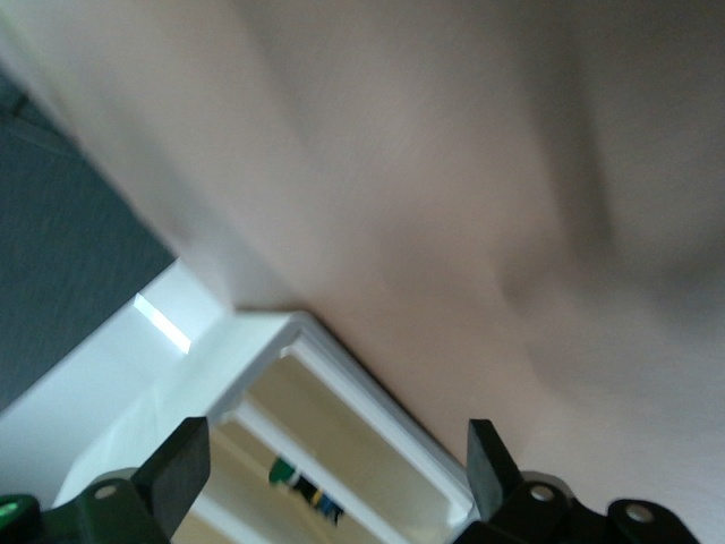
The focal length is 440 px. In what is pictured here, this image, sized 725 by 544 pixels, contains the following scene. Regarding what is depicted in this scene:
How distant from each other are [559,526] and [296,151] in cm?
15.0

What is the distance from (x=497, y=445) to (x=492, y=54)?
0.342 feet

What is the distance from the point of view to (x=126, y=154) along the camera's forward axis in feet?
1.31

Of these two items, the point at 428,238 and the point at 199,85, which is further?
the point at 199,85

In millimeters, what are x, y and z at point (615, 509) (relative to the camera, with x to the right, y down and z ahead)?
(56, 52, 98)

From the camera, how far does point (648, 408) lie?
5.59 inches

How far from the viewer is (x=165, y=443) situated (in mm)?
131

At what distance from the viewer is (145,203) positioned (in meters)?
0.52

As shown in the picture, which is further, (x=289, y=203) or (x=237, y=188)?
(x=237, y=188)

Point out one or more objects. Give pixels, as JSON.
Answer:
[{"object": "green button", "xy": [281, 472]}]

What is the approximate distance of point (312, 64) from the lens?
0.426 feet

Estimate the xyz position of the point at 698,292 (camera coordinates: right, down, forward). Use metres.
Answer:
(0.074, 0.004, 0.097)

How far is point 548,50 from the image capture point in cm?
8.1

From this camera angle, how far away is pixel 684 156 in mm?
79

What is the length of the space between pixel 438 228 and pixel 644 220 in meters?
0.07

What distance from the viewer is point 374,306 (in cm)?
24.9

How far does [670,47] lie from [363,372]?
337 mm

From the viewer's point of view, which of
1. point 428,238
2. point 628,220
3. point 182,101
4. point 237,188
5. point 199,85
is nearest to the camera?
point 628,220
